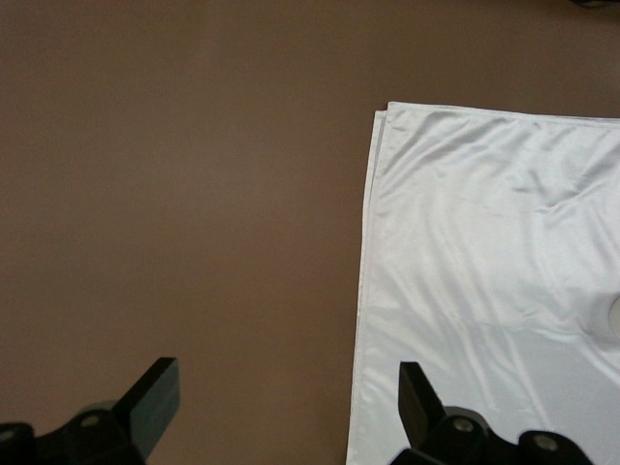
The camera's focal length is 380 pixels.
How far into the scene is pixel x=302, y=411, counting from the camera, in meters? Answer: It's roughly 0.649 m from the lens.
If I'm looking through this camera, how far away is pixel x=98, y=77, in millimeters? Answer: Approximately 645 mm.
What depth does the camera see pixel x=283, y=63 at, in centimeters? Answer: 62.4 cm, roughly.
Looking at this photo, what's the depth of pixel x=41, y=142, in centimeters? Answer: The camera is 65.6 cm from pixel x=41, y=142.
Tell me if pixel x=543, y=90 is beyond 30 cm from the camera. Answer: Yep.
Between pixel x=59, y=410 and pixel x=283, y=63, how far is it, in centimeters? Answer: Looks like 73.3 cm.
